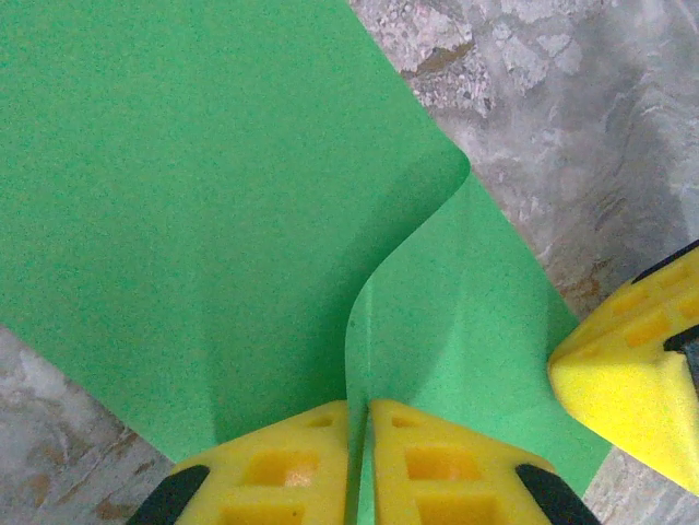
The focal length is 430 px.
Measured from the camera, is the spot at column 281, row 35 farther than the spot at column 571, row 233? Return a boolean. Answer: false
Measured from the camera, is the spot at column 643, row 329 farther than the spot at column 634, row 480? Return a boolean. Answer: false
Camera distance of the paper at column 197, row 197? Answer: 0.085 meters
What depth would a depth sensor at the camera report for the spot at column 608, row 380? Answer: 0.099 meters
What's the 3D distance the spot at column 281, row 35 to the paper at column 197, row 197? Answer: 0.040 meters
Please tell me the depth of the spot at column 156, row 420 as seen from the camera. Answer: 0.083 meters
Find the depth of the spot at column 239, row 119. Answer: 0.088 meters
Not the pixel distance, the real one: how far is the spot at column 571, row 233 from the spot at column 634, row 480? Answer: 0.083 meters
